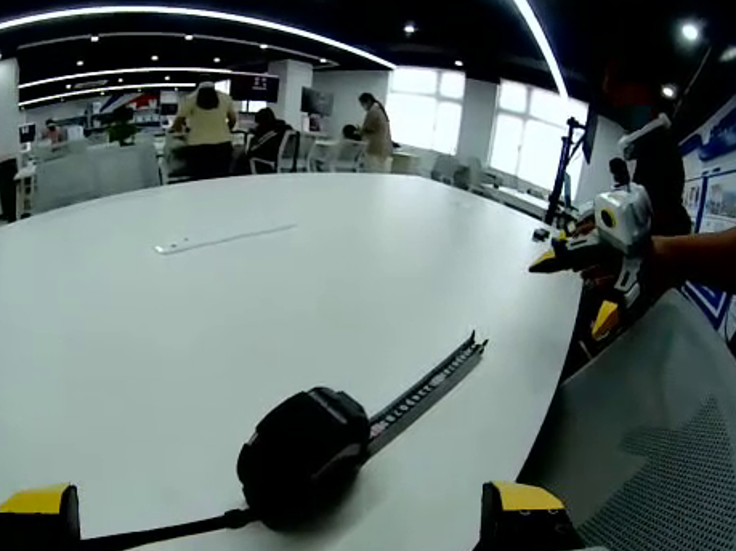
<question>Is the camera closer to the point at (493, 415) than to the point at (167, 80)?</question>
<answer>Yes</answer>
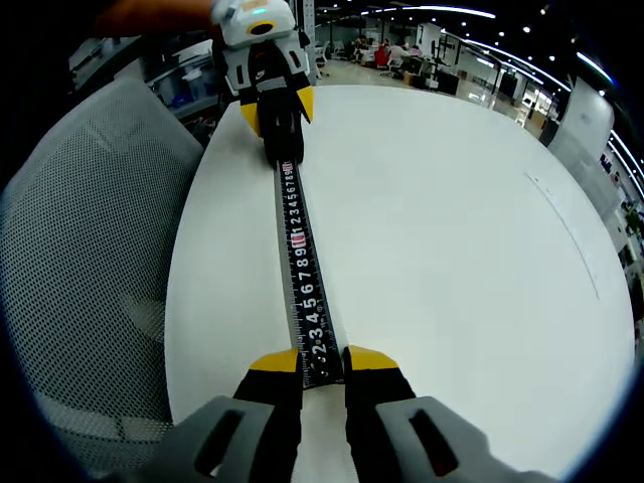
<question>Is the camera closer to the point at (275, 298) than to the point at (375, 121)?</question>
<answer>Yes</answer>
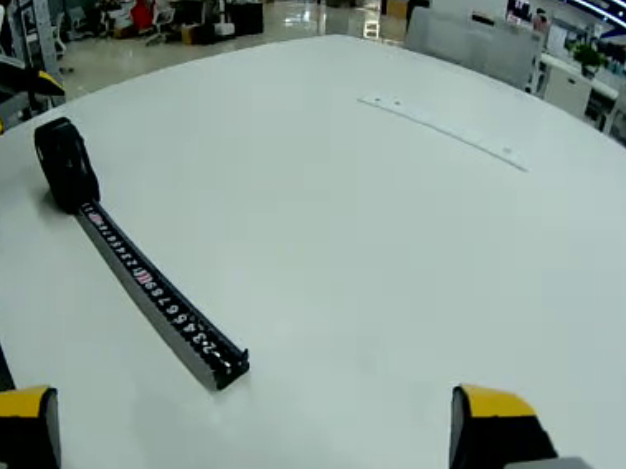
<question>Is the camera closer to the point at (352, 192) than to the point at (108, 253)?</question>
<answer>No</answer>
